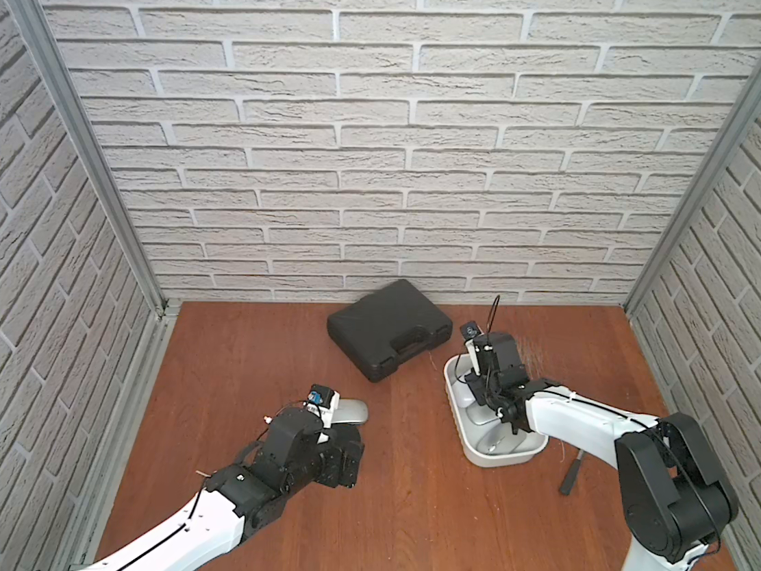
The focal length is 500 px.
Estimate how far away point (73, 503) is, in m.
0.94
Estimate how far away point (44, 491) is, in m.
0.84
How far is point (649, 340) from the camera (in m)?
1.21
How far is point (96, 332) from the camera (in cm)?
99.8
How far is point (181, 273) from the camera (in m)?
1.21
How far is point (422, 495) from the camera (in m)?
0.93
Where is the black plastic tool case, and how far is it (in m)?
(379, 331), 1.112 m
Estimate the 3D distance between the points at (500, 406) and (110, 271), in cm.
84.9
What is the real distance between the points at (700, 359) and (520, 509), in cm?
49.6
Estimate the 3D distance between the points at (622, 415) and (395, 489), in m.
0.47
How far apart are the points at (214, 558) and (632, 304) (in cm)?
112.6
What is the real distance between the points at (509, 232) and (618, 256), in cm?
27.2
